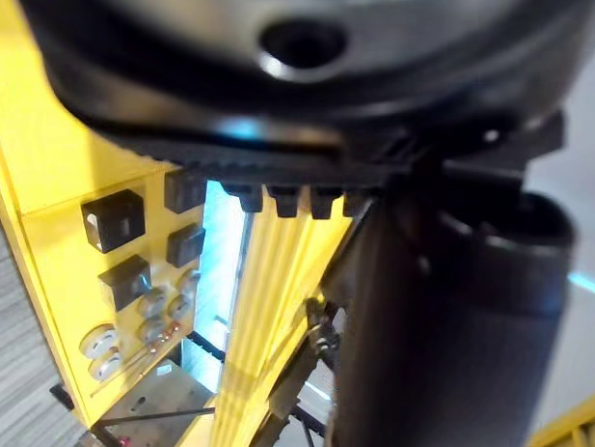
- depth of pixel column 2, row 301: 84.0 cm
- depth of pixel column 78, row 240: 69.2 cm
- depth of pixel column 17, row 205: 55.0 cm
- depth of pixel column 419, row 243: 4.7 cm
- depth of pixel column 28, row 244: 60.3 cm
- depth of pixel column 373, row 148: 5.3 cm
